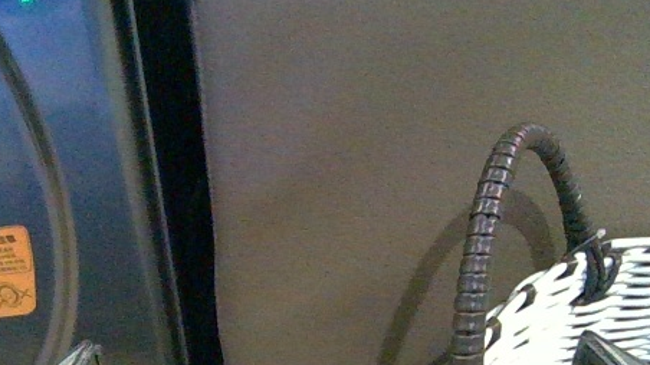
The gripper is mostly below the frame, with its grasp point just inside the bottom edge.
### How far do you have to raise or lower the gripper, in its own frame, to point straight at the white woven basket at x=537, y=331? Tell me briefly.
Go 118 millimeters down.

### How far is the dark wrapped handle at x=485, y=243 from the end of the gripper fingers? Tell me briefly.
Distance is 123 millimeters.

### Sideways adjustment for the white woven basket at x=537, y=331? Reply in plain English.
120 millimeters to the right to line up with the white woven basket at x=537, y=331.

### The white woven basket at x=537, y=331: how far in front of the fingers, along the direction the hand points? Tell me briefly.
Around 142 millimeters forward.

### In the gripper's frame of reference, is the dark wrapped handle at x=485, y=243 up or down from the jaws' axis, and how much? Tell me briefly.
Shift 39 millimeters down.

